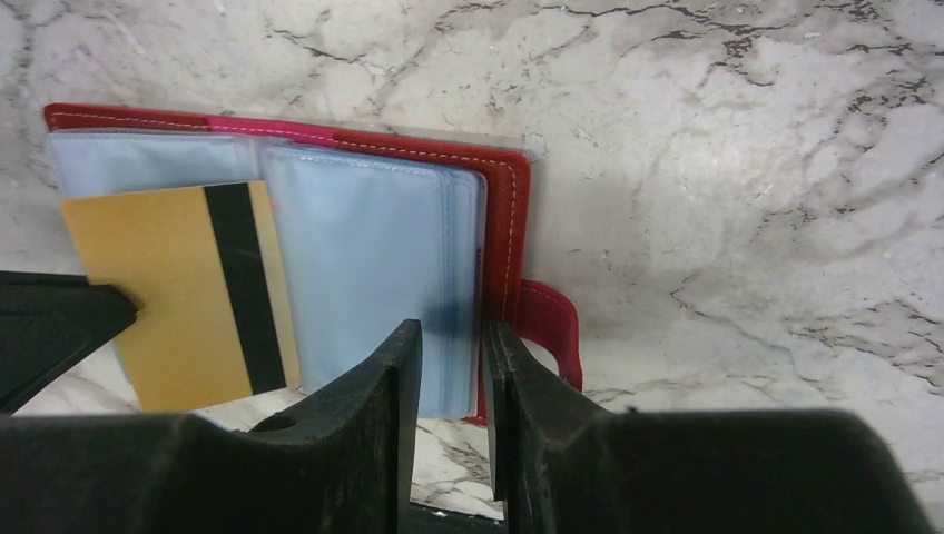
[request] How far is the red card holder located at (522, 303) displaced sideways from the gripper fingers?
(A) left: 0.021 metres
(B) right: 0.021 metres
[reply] (B)
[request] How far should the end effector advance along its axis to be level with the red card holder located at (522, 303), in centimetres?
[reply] 0.7 centimetres
